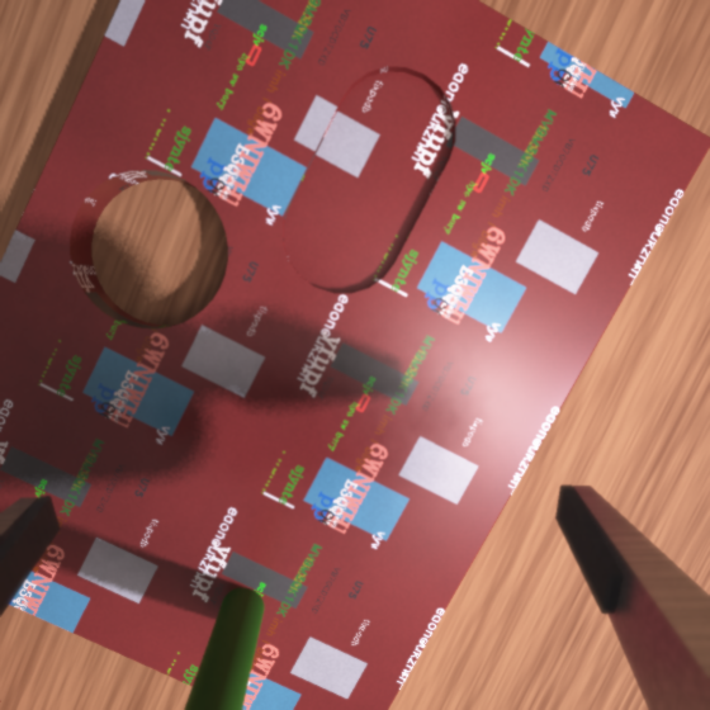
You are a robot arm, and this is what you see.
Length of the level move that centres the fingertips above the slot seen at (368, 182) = 7cm
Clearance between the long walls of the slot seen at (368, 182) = 3cm
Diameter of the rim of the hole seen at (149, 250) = 4cm
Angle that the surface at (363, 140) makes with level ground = 0 degrees
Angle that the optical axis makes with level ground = 83 degrees
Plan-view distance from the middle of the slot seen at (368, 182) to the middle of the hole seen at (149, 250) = 6cm
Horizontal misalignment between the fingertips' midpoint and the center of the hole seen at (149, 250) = 6cm
